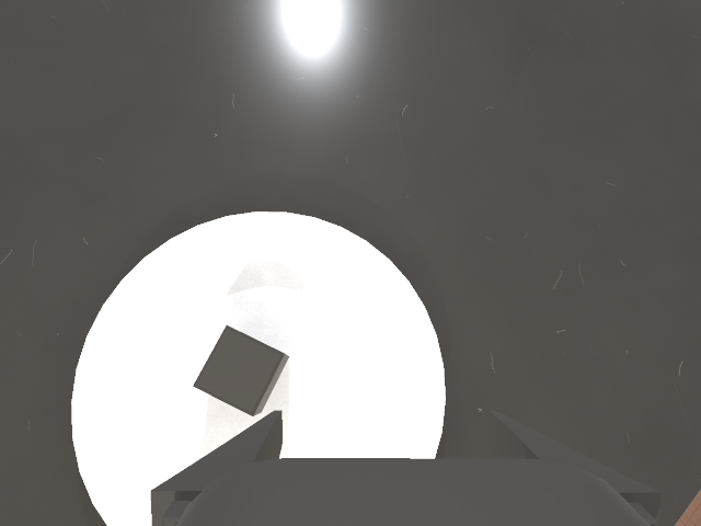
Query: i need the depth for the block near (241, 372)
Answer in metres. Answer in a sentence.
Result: The estimated depth of the block near (241, 372) from the camera is 0.202 metres.
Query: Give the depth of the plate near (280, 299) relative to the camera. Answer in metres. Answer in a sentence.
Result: The depth at the plate near (280, 299) is 0.242 metres.
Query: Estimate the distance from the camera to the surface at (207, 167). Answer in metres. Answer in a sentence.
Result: Seen from the camera, the surface at (207, 167) lies at a depth of 0.264 metres.
